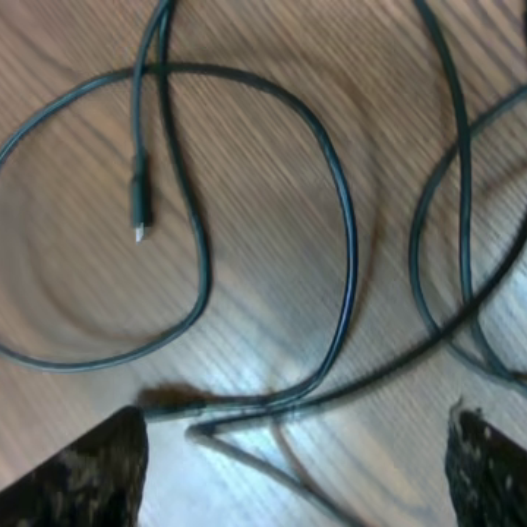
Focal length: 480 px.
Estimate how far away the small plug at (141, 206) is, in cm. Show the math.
Actual span ≈ 4.0 cm
Edges: (141, 158), (141, 240)
Span in pixels = 240 - 158 = 82 px
Depth = focal length * actual span / span in pixels = 480 * 4.0 / 82 = 23.4 cm
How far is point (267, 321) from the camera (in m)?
0.227
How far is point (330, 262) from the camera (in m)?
0.215
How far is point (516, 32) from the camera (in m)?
0.183
